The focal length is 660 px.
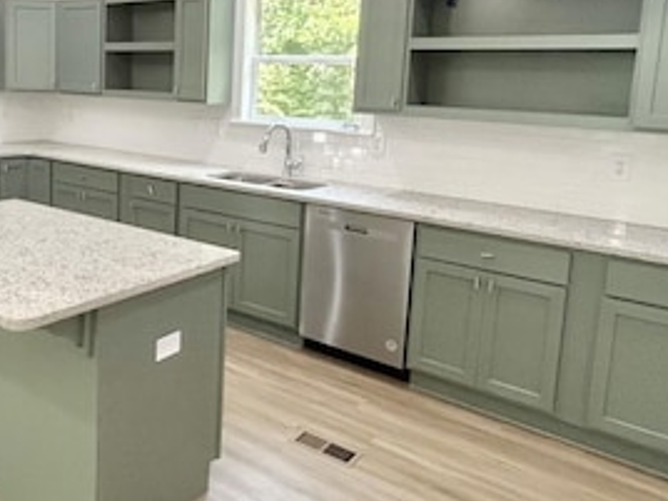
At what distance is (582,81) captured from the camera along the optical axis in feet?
11.8

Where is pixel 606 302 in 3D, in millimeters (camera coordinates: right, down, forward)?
(1071, 190, 3122)

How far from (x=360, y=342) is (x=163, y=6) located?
3.00 metres

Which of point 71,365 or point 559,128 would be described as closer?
point 71,365

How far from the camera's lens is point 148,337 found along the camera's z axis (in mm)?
2099

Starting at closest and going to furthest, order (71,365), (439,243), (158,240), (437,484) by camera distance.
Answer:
1. (71,365)
2. (158,240)
3. (437,484)
4. (439,243)

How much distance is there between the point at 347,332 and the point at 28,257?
2.07m

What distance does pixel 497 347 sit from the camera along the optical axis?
339cm

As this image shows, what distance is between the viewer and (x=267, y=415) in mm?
3208

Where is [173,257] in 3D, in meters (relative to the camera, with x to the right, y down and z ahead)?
(-0.57, 0.02, 2.20)

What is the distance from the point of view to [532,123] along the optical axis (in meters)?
3.44

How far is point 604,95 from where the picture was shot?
3.55 metres

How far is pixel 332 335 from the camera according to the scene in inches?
150

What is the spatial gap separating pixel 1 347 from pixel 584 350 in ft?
7.95

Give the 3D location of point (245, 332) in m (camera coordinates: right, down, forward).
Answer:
(-0.60, 0.50, 4.20)

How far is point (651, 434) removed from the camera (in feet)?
10.3

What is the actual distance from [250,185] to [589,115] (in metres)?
1.79

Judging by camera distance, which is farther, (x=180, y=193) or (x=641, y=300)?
(x=180, y=193)

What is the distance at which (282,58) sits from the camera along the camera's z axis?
4425 millimetres

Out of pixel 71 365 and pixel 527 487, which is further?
pixel 527 487

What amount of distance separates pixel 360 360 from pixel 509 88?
1686 millimetres

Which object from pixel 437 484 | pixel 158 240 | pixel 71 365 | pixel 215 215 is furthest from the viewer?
pixel 215 215

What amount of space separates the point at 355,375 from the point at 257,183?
4.34 ft
